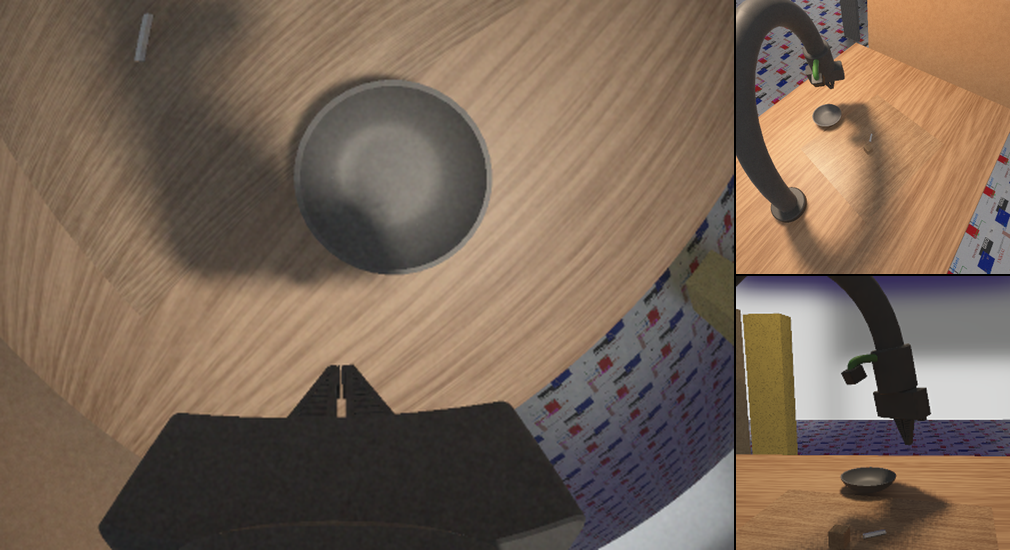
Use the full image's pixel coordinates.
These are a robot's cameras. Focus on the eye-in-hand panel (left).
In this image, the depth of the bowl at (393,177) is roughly 18.0 cm.
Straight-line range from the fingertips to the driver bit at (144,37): 21.7 cm.
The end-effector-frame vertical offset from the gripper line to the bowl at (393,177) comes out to 8.6 cm up.
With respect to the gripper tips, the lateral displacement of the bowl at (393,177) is 2.7 cm right.
